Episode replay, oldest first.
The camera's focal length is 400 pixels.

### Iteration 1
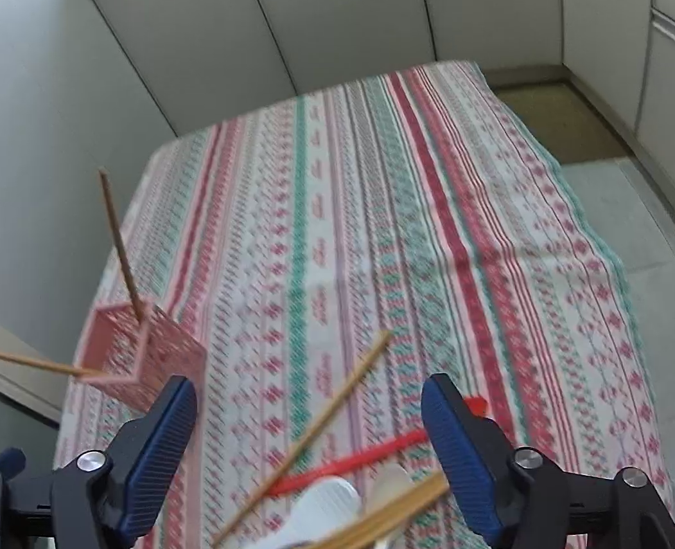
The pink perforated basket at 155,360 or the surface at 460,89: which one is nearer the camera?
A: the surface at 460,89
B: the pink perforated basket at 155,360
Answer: B
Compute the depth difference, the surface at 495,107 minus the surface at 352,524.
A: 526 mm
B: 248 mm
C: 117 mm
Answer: B

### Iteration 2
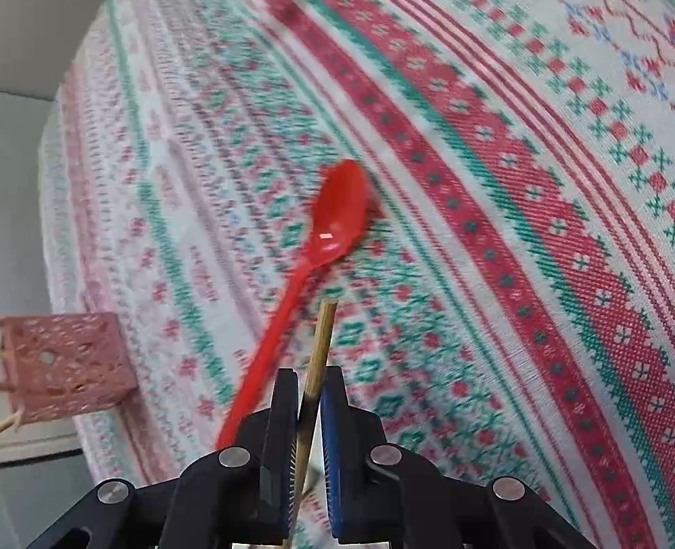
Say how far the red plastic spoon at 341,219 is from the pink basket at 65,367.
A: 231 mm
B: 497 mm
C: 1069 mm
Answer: A
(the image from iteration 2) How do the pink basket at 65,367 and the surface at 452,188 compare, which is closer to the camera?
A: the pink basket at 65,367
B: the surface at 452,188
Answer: B
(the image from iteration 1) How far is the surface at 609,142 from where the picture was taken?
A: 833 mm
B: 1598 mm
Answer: A
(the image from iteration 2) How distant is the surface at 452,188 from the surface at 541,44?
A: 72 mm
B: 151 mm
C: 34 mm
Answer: A
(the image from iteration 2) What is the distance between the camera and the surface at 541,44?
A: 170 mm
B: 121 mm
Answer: B
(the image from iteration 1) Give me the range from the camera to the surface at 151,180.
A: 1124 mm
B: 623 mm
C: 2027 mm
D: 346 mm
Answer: B
